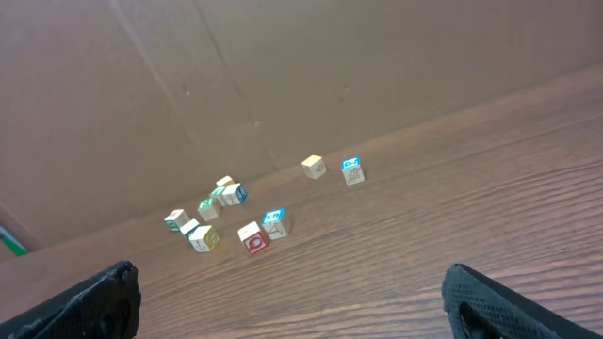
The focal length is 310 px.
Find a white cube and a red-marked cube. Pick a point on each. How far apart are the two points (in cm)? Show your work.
White cube: pixel (350, 165), depth ≈ 47.9 cm
Red-marked cube: pixel (252, 236), depth ≈ 42.3 cm
Offset across the image ≈ 17.7 cm
Depth offset = 47.9 − 42.3 = 5.6 cm
Total distance = √(offset across the image² + depth offset²) = √(17.7² + 5.6²) = 18.6 cm
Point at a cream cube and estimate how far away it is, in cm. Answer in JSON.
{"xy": [176, 219], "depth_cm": 57.8}
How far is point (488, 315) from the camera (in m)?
0.07
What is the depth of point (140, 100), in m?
0.62
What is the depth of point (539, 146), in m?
0.38
